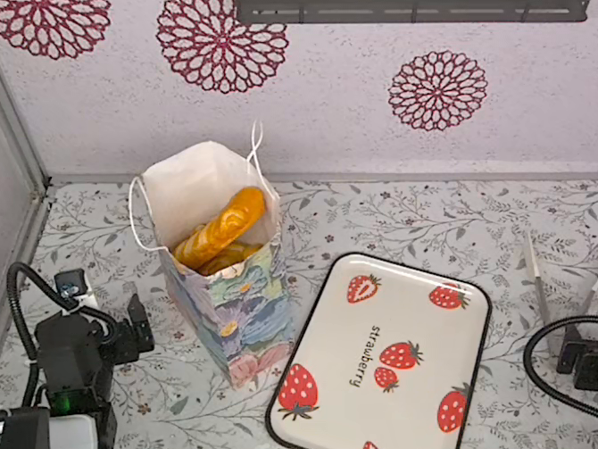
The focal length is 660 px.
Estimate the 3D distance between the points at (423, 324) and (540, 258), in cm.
25.2
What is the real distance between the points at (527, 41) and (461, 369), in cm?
53.4
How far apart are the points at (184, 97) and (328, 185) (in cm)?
30.3
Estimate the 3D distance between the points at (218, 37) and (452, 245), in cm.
52.1
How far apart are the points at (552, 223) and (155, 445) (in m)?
0.757
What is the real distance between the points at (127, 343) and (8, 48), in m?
0.548
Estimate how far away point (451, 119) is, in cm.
120.1
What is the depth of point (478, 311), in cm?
105.2
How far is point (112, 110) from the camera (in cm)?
116.7
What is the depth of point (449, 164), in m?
1.280
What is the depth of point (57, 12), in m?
1.024
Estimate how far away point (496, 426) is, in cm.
93.5
